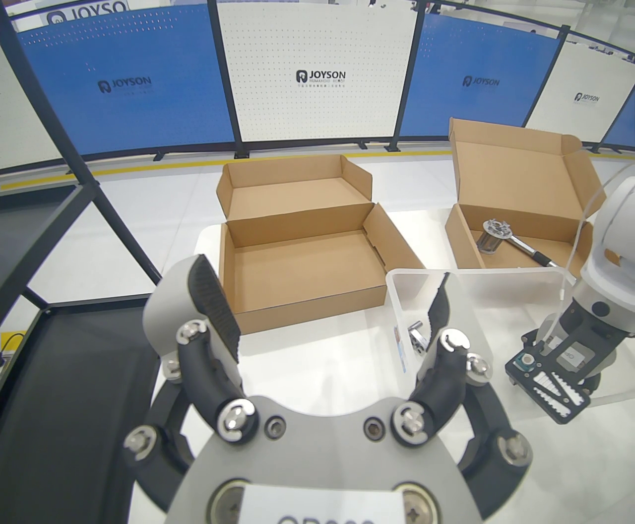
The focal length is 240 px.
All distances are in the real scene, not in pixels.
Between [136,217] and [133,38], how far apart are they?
1.146 meters

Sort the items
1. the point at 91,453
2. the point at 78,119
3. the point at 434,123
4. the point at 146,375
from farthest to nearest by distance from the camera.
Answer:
the point at 434,123, the point at 78,119, the point at 146,375, the point at 91,453

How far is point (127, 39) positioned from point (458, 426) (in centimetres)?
239.3

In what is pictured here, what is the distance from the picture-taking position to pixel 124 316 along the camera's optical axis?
599 mm

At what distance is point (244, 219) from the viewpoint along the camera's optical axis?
46.5 cm

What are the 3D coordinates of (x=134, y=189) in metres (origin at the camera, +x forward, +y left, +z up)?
(1.694, 1.315, 0.530)

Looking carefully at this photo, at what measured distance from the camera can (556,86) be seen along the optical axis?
1.991 meters

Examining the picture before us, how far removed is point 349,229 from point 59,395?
72.9 cm

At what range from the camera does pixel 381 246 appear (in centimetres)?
48.8

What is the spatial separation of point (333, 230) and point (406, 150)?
221.4cm

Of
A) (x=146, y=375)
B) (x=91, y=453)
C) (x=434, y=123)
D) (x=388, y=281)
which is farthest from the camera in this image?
(x=434, y=123)

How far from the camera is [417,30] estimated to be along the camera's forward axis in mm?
1594

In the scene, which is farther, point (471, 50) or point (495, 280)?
point (471, 50)

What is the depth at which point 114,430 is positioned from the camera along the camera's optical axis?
0.419 metres

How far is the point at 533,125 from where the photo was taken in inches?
87.69

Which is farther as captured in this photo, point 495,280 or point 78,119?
point 78,119

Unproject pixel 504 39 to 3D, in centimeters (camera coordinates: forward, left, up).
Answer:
(166.5, -152.6, 176.5)

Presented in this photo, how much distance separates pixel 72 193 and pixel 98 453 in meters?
0.472

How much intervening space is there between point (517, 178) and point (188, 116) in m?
2.086

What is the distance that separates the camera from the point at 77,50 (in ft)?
4.378

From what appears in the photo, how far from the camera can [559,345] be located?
0.207m

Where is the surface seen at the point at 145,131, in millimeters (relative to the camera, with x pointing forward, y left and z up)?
(1765, 1300, 1012)
